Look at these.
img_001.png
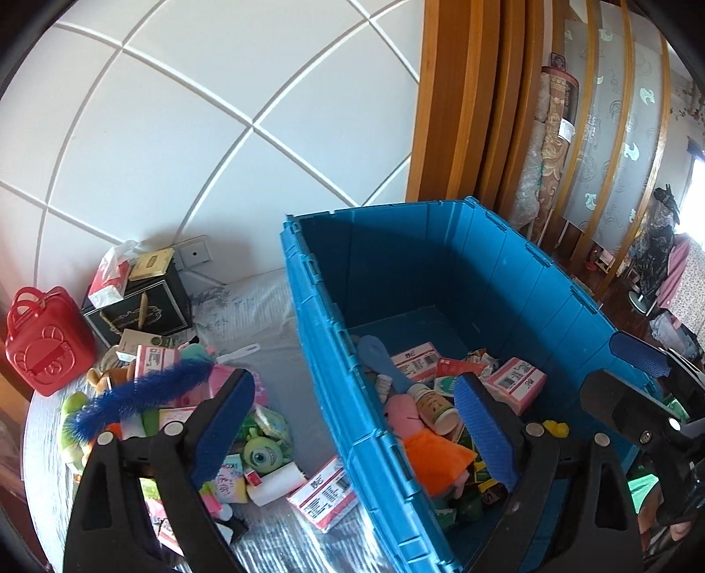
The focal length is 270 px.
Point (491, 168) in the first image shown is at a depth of 73.5 cm.
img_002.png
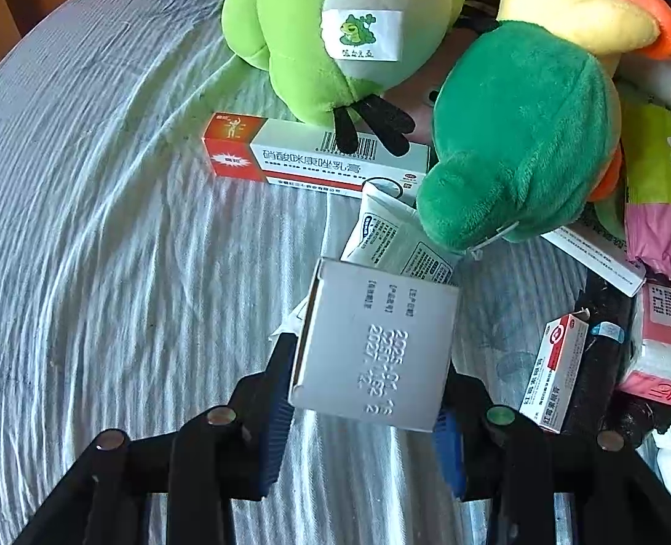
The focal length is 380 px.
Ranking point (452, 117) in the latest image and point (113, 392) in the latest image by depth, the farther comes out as point (113, 392) in the latest image.
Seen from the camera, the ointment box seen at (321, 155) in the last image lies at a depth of 20.7 cm.
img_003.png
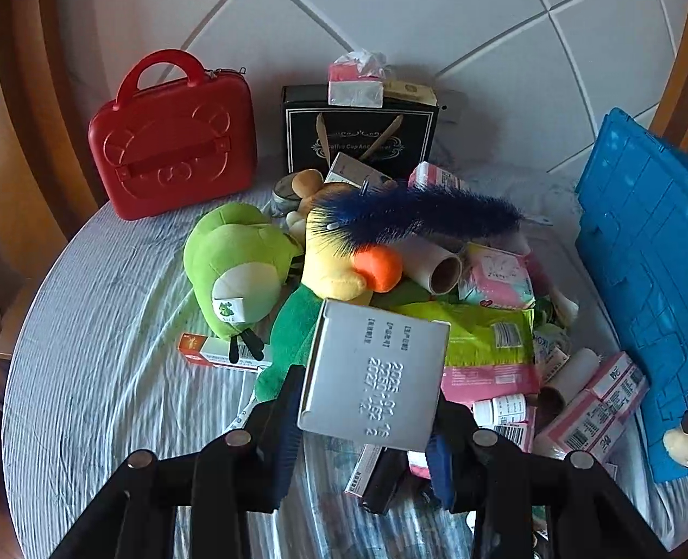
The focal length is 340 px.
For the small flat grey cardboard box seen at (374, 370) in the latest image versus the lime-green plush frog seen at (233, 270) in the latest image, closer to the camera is the small flat grey cardboard box.
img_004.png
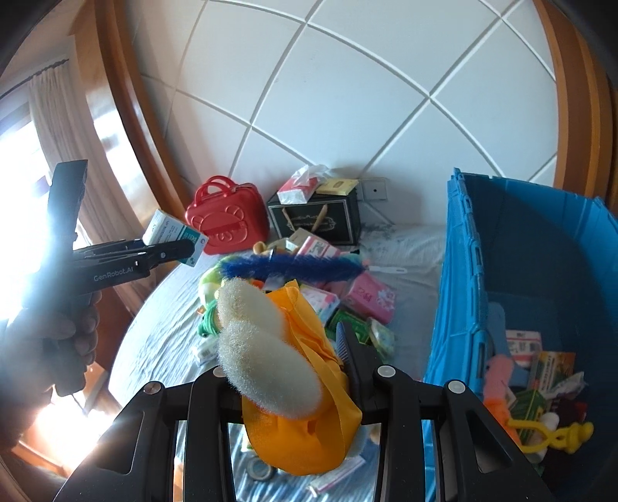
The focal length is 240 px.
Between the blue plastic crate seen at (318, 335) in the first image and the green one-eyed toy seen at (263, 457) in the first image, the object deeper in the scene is the green one-eyed toy.
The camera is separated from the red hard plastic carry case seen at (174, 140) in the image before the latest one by 46.9 cm.
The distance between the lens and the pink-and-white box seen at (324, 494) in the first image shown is 33.7 cm.
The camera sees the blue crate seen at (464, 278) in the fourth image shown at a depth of 20.5 cm.
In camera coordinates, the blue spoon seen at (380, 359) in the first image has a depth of 50.1 cm.
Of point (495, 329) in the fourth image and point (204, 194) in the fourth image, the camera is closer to point (495, 329) in the fourth image.
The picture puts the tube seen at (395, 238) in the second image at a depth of 20.8 cm.
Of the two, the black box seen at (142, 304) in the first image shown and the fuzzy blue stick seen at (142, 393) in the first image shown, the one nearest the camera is the fuzzy blue stick.
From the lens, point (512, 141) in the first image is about 71.6 cm away.
